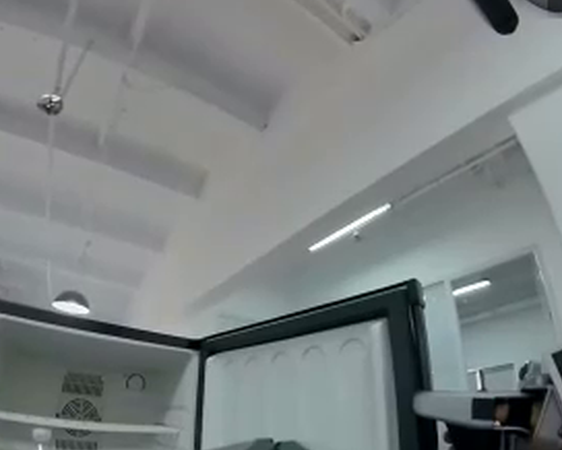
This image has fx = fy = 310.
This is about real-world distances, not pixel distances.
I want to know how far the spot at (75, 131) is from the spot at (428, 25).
344 centimeters.
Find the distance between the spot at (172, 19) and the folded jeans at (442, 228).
Not in this picture.
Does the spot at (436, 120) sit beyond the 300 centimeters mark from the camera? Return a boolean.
False
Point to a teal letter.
Can't see any teal letter.
